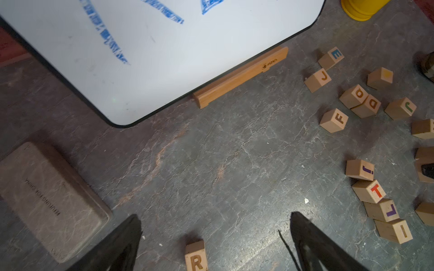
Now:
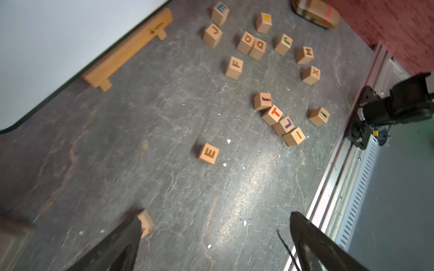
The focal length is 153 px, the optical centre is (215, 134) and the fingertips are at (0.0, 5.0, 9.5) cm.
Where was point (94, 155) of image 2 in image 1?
[175, 165]
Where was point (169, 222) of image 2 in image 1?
[222, 266]
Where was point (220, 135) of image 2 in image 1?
[297, 191]
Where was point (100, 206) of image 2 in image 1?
[166, 218]
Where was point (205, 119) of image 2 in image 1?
[286, 166]
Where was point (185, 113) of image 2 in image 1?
[267, 153]
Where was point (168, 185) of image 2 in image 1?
[231, 224]
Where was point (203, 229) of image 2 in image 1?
out of view
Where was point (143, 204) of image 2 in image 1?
[203, 234]
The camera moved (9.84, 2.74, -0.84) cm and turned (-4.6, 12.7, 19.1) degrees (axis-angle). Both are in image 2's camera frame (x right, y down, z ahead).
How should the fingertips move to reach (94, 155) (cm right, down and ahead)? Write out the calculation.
In image 1: (175, 165)
Lens distortion: small
With the camera's turn undone = (175, 165) rotated by (4.6, -12.7, -19.1) degrees = (149, 172)
Shift in x = 149 - 94 = 55 px
Pixels from centre = 149 - 215 = -66 px
Depth = (focal length * move right - pixels from centre * move ahead) / shift = (153 * 9.84 - (-66) * (-0.84)) / 55 = (1505.52 - 55.44) / 55 = 1450.08 / 55 = 26.4 cm
Right of the camera ≈ -21.0 cm
Down from the camera ≈ 3.4 cm
Offset = (right, down, depth) - fingertips = (-21.0, 3.4, 26.4) - (0.0, 5.0, 9.5) = (-21.0, -1.6, 16.9) cm
If I closed now, would that point be between the fingertips? no
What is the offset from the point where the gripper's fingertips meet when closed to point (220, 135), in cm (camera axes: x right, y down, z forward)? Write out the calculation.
In image 1: (297, 191)
Lens distortion: small
With the camera's turn undone = (297, 191) rotated by (4.6, -12.7, -19.1) degrees = (267, 152)
Shift in x = 267 - 220 = 47 px
Pixels from centre = 267 - 215 = 52 px
Depth = (focal length * move right - pixels from centre * move ahead) / shift = (153 * 9.84 - 52 * (-0.84)) / 47 = (1505.52 - (-43.68)) / 47 = 1549.2 / 47 = 33.0 cm
Right of the camera = (x - centre x) * depth / focal length = (220 - 215) * 33.0 / 153 = 1.1 cm
Down from the camera = (y - centre y) * depth / focal length = (135 - 134) * 33.0 / 153 = 0.2 cm
Offset = (right, down, depth) - fingertips = (1.1, 0.2, 33.0) - (0.0, 5.0, 9.5) = (1.1, -4.8, 23.5) cm
If I closed now, would that point be between the fingertips? no
